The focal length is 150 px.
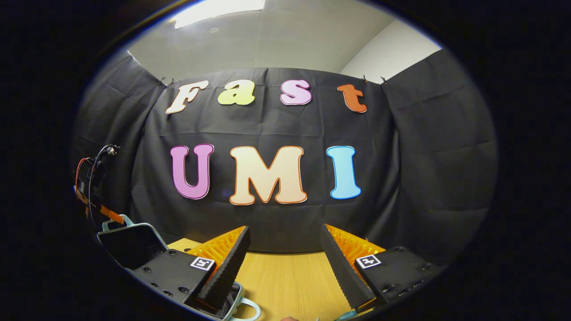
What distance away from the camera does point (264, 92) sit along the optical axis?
0.79 meters

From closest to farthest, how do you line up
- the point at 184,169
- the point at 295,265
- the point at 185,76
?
1. the point at 295,265
2. the point at 184,169
3. the point at 185,76

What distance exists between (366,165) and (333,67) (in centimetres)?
229.7

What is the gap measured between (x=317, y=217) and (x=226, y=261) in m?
0.67

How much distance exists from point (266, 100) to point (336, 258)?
88.9 centimetres

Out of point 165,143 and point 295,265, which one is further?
point 165,143

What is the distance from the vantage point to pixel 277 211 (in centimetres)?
66.0

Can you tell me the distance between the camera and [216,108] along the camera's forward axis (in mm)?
728

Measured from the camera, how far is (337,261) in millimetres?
85

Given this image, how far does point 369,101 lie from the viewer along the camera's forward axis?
849 mm

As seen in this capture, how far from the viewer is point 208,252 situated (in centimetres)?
8.4

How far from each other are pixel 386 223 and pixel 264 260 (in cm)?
83.8

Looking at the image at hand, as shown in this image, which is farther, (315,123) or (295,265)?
(315,123)

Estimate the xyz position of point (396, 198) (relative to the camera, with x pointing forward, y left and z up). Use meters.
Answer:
(0.759, -0.794, -0.281)

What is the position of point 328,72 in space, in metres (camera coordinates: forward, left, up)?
(0.874, -0.341, 0.823)

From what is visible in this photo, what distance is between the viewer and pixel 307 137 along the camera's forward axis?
0.76 m

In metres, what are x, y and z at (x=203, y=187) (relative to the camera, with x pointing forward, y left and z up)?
(0.615, 0.409, -0.133)

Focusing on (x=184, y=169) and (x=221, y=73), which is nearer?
(x=184, y=169)

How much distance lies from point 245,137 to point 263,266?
0.75 m

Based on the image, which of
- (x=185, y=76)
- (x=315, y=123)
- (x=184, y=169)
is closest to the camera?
(x=184, y=169)

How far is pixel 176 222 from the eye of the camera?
0.58 meters

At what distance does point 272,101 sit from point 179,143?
2.048 feet

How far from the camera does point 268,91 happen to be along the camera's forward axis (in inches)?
31.54
